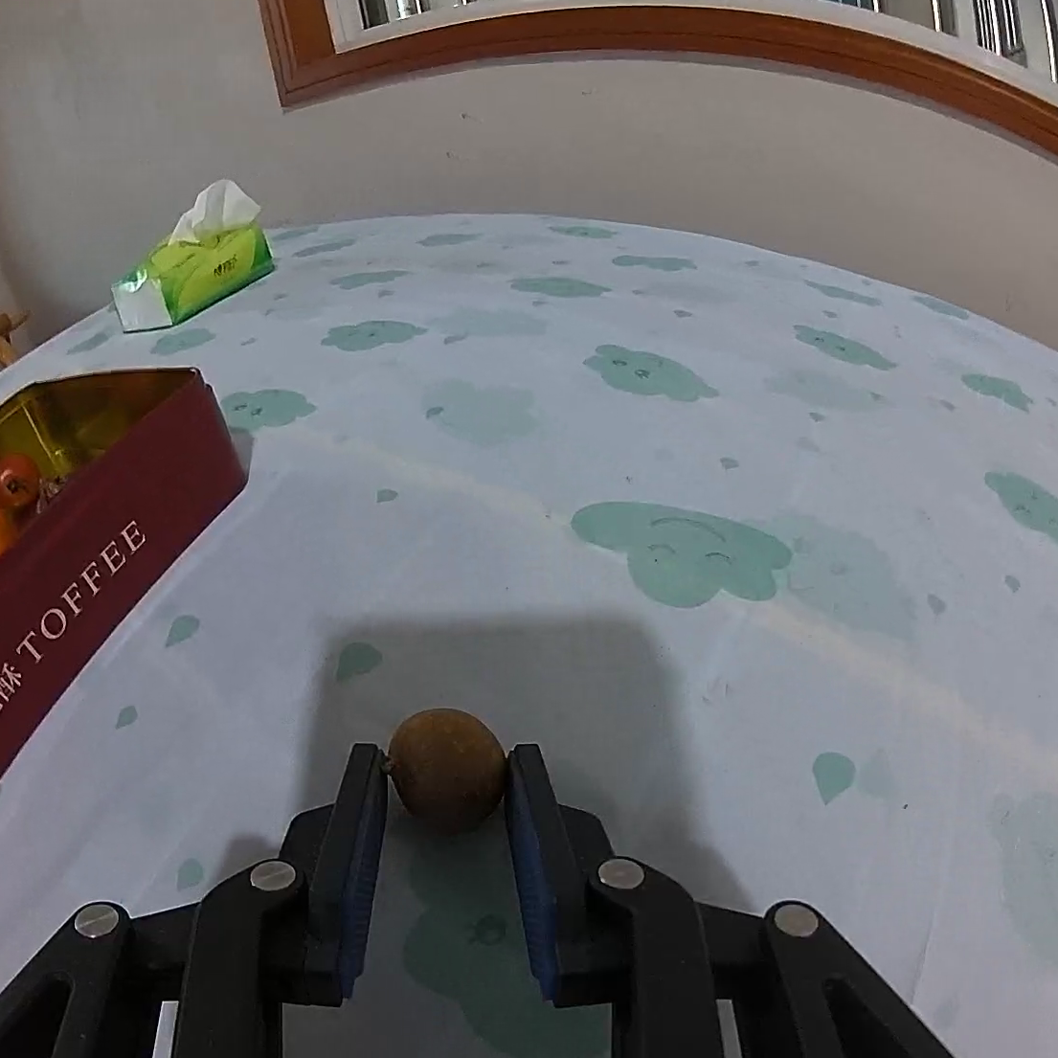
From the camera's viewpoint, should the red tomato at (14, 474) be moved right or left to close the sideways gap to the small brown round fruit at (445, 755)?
right
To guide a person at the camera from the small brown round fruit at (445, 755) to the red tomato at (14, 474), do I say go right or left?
left
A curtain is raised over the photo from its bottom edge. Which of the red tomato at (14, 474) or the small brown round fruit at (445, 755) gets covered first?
the small brown round fruit
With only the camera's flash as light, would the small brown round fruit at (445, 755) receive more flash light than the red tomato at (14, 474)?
yes
